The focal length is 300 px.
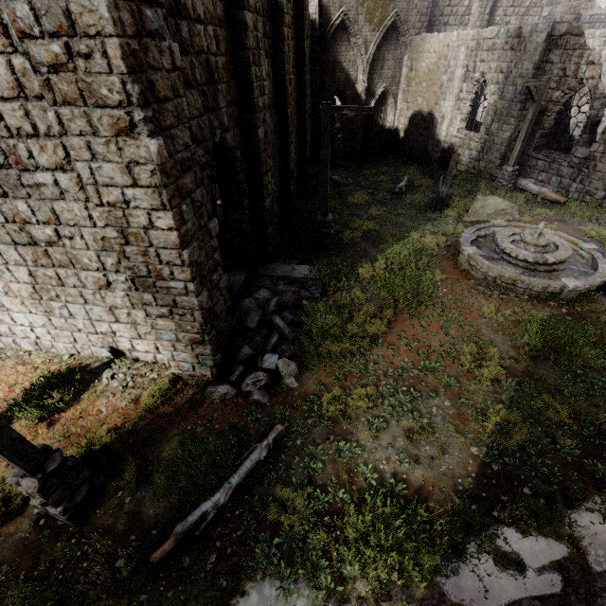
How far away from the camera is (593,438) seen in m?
5.56

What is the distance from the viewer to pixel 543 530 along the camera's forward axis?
4.47m

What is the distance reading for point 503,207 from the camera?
493 inches

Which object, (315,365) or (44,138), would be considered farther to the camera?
(315,365)

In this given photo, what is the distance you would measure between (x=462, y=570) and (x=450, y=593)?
0.35 m

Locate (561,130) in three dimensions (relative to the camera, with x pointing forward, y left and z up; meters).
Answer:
(17.56, -15.01, 10.02)

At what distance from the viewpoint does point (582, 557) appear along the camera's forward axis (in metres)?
4.27

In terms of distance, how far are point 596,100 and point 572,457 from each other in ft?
51.7

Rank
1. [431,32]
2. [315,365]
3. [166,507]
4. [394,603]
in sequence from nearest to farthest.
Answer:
[394,603]
[166,507]
[315,365]
[431,32]

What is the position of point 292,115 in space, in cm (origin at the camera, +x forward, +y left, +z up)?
(1246, 45, 773)

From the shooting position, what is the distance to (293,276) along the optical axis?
10.0 m

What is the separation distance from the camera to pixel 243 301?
27.8 feet

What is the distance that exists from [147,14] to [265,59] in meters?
7.22

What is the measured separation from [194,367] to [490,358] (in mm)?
6807

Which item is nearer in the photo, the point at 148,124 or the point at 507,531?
the point at 148,124

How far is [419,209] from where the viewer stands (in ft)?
47.4

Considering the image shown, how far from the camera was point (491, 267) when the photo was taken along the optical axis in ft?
29.7

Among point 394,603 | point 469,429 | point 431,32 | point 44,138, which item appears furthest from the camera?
point 431,32

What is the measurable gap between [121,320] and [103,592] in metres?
4.69

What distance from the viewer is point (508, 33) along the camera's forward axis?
15250mm

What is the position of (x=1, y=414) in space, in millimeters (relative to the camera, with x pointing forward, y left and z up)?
(6703, 6672, -2461)

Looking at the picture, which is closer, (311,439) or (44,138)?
(44,138)

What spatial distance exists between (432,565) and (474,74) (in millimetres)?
22799
